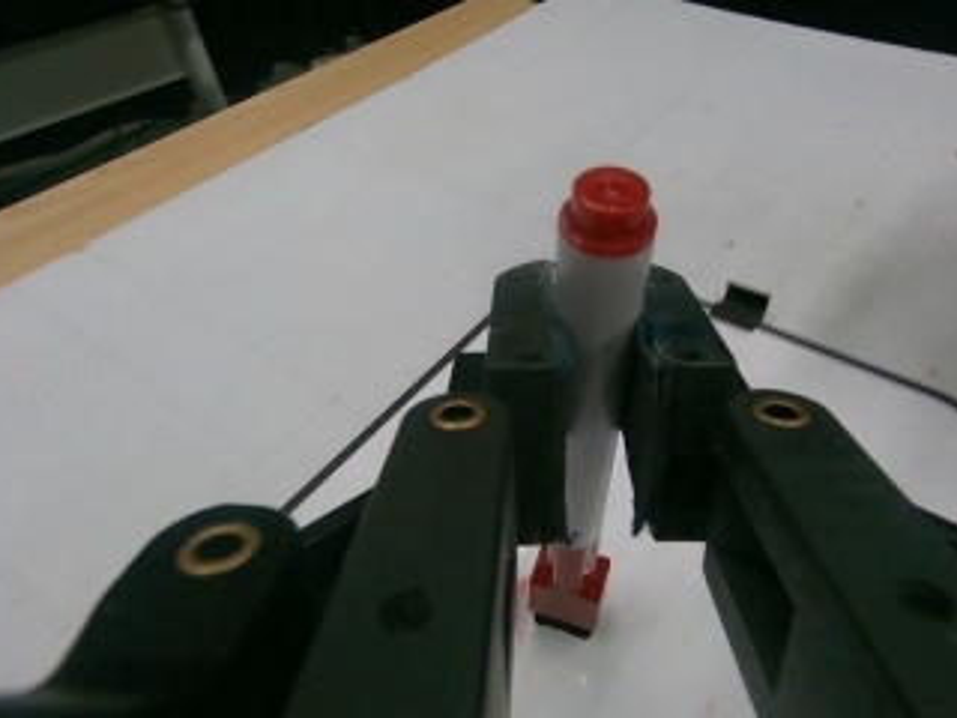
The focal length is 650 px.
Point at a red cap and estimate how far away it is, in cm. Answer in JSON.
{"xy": [605, 216], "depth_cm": 8.1}
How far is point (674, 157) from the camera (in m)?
0.314
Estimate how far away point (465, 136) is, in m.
0.331
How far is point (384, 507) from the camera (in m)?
0.062
